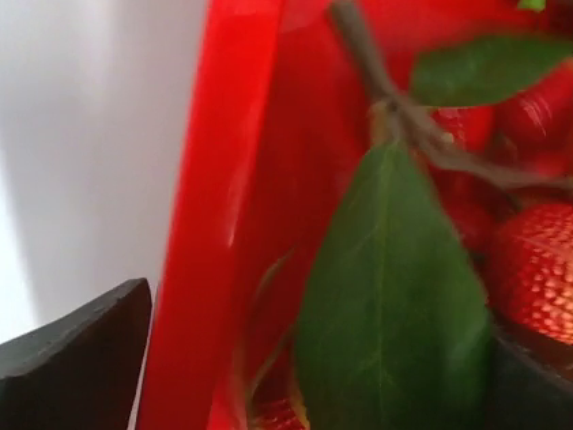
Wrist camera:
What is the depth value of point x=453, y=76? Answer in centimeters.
15.7
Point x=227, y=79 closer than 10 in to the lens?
yes
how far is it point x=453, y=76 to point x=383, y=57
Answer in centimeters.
2.2
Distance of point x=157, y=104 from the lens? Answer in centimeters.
17.7
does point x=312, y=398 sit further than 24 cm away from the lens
no
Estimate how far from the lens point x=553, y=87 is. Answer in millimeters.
159
